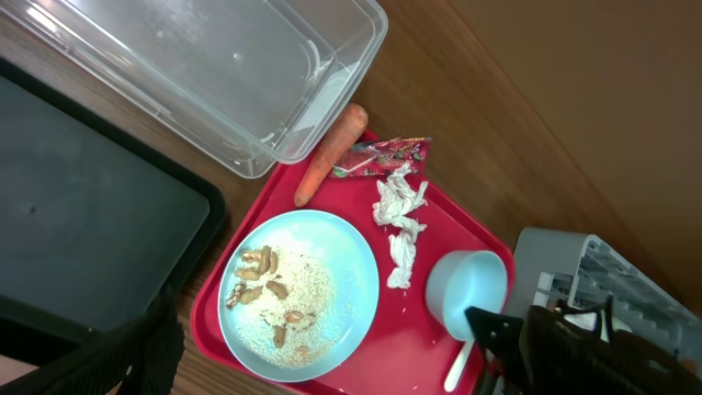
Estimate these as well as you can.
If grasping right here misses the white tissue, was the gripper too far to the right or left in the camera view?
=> Left.
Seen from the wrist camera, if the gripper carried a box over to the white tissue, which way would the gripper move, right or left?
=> Right.
